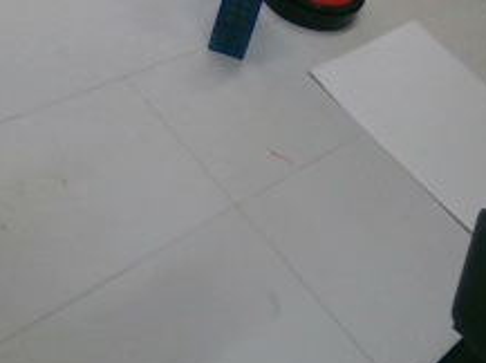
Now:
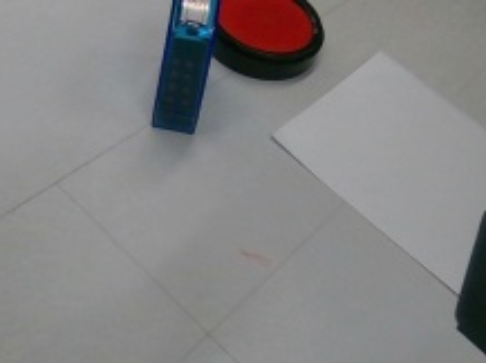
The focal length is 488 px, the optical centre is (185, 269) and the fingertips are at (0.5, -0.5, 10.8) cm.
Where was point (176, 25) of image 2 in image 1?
out of view
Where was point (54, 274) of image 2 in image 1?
[116, 141]
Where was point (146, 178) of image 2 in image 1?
[200, 85]
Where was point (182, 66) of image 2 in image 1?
[240, 4]
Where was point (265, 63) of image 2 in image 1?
[311, 12]
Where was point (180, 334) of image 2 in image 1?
[213, 201]
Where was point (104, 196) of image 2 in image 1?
[163, 92]
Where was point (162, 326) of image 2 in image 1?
[199, 192]
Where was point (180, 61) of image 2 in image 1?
[238, 1]
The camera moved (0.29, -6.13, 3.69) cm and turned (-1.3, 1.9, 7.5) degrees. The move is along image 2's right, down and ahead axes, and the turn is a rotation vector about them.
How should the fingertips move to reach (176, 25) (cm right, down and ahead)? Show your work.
In image 1: out of view, so can't triangulate
Depth: about 18.9 cm
Right of the camera = (x - centre x) * depth / focal length = (176 - 185) * 18.9 / 488 = -0.3 cm
Down from the camera = (y - centre y) * depth / focal length = (25 - 269) * 18.9 / 488 = -9.4 cm
From the fingertips = (right, down, depth) - fingertips = (-0.3, -9.4, 18.9) - (0.5, -0.5, 10.8) = (-0.8, -8.9, 8.1) cm
Is that point where the fingertips would close? no
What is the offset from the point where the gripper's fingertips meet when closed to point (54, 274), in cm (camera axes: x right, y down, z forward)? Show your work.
In image 1: (116, 141)
Lens distortion: small
Without the rotation = (116, 141) rotated by (1.3, -1.9, -7.5) degrees = (82, 140)
Parallax in y = 140 - 274 = -134 px
Pixels from centre = 140 - 269 = -129 px
Depth = (focal length * move down - pixels from centre * move ahead) / parallax = (488 * (-6.13) - (-129) * 3.69) / (-134) = (-2991.44 - (-476.01)) / (-134) = -2515.43 / (-134) = 18.8 cm
Right of the camera = (x - centre x) * depth / focal length = (54 - 185) * 18.8 / 488 = -5.0 cm
Down from the camera = (y - centre y) * depth / focal length = (274 - 269) * 18.8 / 488 = 0.2 cm
From the fingertips = (right, down, depth) - fingertips = (-5.0, 0.2, 18.8) - (0.5, -0.5, 10.8) = (-5.5, 0.7, 8.0) cm
Is that point where the fingertips would close? no
